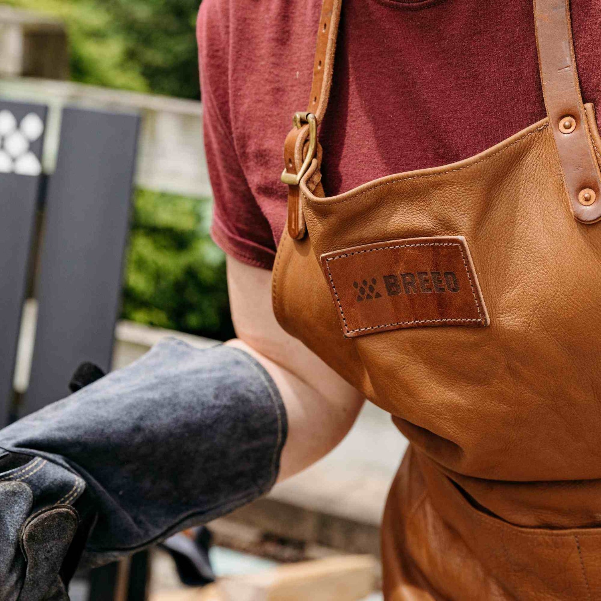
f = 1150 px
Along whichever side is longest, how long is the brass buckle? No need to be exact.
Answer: About 4 cm.
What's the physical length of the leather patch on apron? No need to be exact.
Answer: About 8 cm.
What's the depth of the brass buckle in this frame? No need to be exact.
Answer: About 68 cm.
